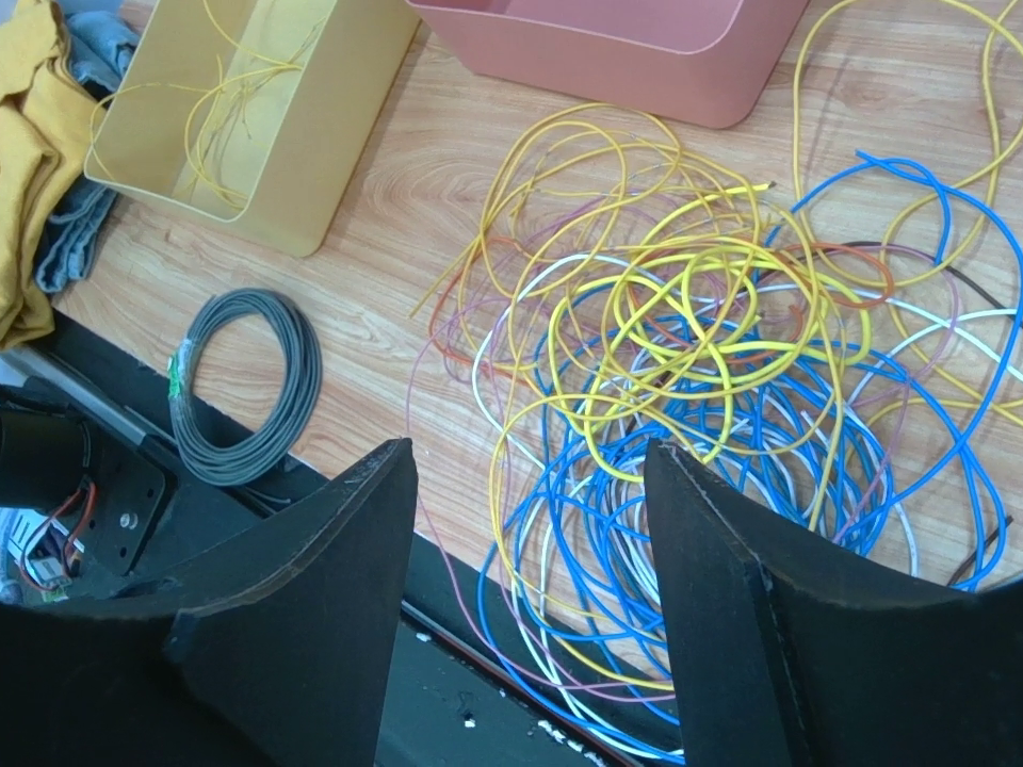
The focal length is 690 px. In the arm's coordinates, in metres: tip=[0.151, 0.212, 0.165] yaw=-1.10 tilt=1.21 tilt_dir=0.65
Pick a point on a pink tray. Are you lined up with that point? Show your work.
Pink tray: at (663, 56)
Going straight down, the gripper lands at: (695, 517)
Error right in the image ≈ 0.014 m (measured parallel to the ground, though from here the point appears left of the landing spot)
Error up in the image ≈ 0.177 m
Image right, in the arm's axes = (cos(yaw), sin(yaw)) = (cos(-1.10), sin(-1.10)) = (0.454, -0.891)
Image up, in the arm's axes = (-sin(yaw), cos(yaw)) = (0.891, 0.454)
Move = error right × image right + error up × image up = 0.014 × (0.454, -0.891) + 0.177 × (0.891, 0.454) = (0.164, 0.068) m
Goal = tip + move = (0.151, 0.212) + (0.164, 0.068) = (0.315, 0.280) m
Length of the move = √(0.164² + 0.068²) = 0.178 m
Lined up (within 0.02 m)? 0.178 ≥ 0.02, so no
